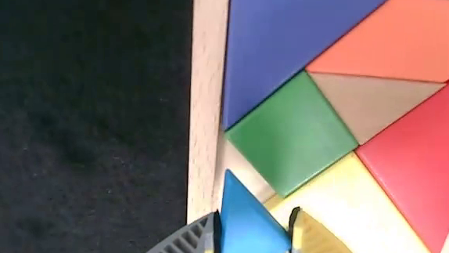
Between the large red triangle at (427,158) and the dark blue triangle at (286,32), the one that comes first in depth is the dark blue triangle.
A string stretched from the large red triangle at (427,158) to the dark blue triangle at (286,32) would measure 3 inches.
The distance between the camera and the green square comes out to 5 inches.
